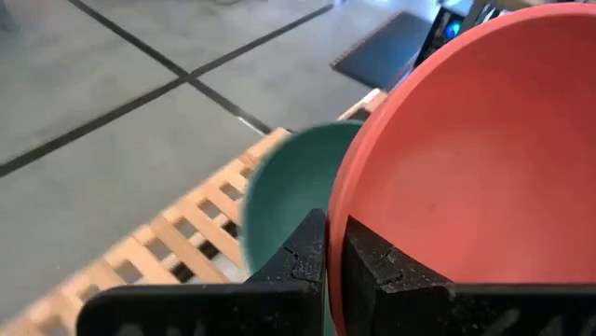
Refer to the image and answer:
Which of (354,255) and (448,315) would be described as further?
(354,255)

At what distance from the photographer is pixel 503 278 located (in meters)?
0.14

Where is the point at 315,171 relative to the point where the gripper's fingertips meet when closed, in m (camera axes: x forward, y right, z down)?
(0.083, -0.001, -0.019)

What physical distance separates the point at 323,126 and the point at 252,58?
7.014 ft

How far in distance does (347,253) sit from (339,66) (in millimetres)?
2295

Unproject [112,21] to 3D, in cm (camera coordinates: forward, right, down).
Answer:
(220.4, -139.2, -109.9)

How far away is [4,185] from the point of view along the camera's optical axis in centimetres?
130.4

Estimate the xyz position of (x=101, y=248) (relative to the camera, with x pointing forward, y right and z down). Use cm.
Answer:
(118.6, -79.2, 30.8)

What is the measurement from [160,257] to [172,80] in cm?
187.7

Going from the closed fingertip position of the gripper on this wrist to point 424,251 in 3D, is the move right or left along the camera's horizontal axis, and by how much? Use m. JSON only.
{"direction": "right", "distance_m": 0.046}

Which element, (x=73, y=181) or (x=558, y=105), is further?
(x=73, y=181)

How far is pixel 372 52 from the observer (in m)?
2.42

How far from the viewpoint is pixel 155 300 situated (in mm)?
35

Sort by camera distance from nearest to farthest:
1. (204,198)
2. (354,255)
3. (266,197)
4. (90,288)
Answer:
(354,255) → (266,197) → (90,288) → (204,198)

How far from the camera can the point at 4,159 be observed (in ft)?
4.55

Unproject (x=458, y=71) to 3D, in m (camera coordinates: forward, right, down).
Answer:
(0.112, 0.059, -0.037)

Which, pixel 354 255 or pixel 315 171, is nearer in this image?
pixel 354 255

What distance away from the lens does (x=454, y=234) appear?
141 millimetres

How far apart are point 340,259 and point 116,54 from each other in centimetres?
237.3

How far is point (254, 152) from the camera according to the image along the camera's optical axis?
1.057ft

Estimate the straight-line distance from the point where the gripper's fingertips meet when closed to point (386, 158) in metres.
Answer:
0.04

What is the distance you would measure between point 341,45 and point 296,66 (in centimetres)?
52.2

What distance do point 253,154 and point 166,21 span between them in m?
2.47

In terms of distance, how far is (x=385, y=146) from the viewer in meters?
0.12

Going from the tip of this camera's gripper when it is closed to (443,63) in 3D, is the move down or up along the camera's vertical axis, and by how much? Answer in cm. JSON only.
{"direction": "up", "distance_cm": 5.7}

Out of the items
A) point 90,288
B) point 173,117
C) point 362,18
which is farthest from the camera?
point 362,18

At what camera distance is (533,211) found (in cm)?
14.4
